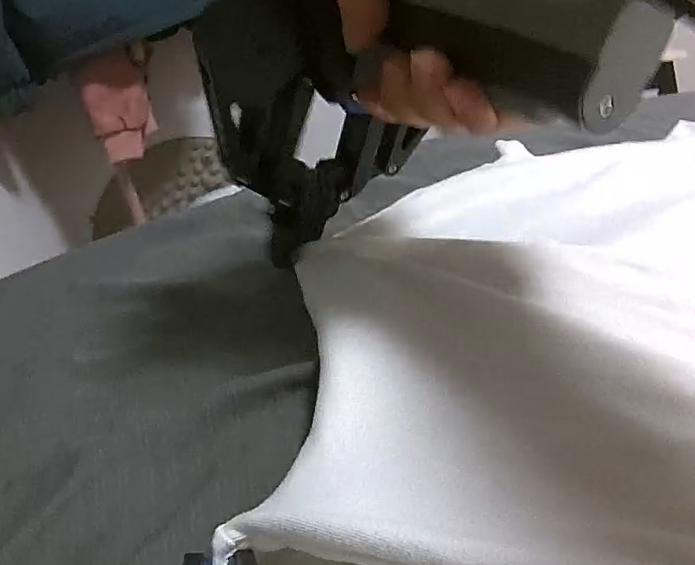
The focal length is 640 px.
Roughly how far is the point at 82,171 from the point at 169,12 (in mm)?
516

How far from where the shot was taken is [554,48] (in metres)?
0.17

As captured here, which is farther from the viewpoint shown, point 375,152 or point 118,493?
point 375,152

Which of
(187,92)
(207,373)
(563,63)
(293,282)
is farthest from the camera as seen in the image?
(187,92)

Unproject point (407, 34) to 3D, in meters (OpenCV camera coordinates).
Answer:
(0.023, -0.084, 0.203)

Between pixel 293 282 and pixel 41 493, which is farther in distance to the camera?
pixel 293 282

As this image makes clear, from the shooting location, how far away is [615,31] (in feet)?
0.50

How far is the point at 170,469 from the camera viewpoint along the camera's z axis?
20.7 cm

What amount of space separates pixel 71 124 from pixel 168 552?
142.4 cm

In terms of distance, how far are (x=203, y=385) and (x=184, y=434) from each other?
3.1 cm

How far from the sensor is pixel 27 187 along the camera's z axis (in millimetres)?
1315

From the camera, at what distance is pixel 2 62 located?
0.99 meters

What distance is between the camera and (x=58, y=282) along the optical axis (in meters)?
0.41

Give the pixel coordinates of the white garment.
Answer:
(601, 421)

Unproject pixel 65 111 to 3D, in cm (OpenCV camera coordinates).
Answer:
(-62.9, -42.7, 135.4)

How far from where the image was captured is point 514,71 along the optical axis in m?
0.18

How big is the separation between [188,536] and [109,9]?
1.11 m

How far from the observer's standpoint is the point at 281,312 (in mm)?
293
